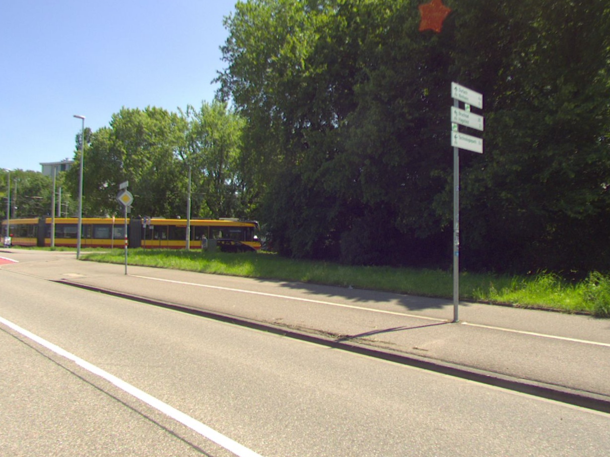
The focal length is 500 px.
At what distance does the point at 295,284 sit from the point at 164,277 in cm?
587

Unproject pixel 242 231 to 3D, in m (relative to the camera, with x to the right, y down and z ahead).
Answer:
(-6.56, 0.33, 52.71)

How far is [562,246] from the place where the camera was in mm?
18382

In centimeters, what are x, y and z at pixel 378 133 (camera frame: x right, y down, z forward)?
(290, -366, 1948)

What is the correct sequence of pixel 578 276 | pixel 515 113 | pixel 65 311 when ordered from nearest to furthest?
1. pixel 65 311
2. pixel 515 113
3. pixel 578 276

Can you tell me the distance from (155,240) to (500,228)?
131 feet

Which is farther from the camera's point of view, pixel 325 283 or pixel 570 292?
pixel 325 283

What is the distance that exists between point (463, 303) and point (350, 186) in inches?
628

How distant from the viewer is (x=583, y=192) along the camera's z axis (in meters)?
12.7

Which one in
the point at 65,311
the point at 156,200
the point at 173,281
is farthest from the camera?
the point at 156,200

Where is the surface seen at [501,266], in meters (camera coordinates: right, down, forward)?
(8.34, 1.60, 20.85)

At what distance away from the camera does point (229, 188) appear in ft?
205

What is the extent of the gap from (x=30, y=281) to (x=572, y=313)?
1753 cm

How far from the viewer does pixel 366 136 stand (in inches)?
781

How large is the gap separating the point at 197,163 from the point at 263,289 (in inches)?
2011

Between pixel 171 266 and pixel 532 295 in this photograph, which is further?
pixel 171 266

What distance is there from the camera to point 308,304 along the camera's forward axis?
418 inches

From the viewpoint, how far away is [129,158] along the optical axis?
64683 mm

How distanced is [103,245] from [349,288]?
4463 cm

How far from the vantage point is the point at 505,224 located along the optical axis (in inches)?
837

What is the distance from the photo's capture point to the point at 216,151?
61.7 m

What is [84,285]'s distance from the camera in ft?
52.5

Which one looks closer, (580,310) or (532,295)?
(580,310)
